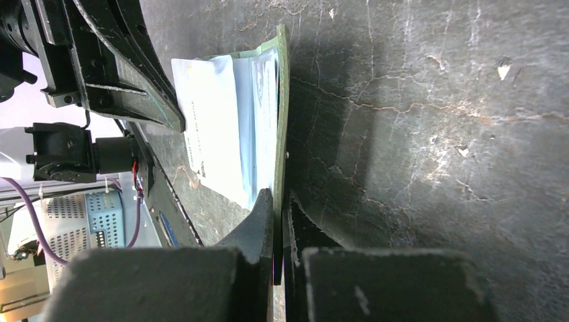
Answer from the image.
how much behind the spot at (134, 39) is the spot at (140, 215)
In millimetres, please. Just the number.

362

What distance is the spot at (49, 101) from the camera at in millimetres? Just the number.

214

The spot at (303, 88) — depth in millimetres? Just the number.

144

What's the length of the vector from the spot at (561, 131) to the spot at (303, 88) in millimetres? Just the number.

98

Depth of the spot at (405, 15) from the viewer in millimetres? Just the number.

98

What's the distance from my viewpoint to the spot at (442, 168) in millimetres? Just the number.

93

